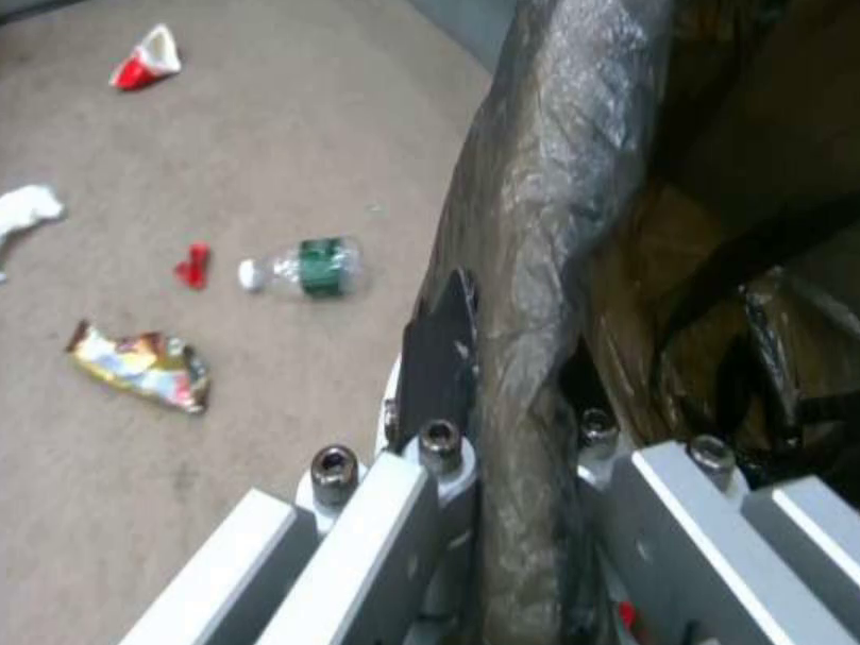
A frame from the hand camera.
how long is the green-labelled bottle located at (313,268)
0.177 m
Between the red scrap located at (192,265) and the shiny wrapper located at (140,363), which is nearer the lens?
the shiny wrapper
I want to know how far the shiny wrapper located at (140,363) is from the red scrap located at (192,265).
0.148 m
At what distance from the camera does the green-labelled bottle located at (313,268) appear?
0.683 m
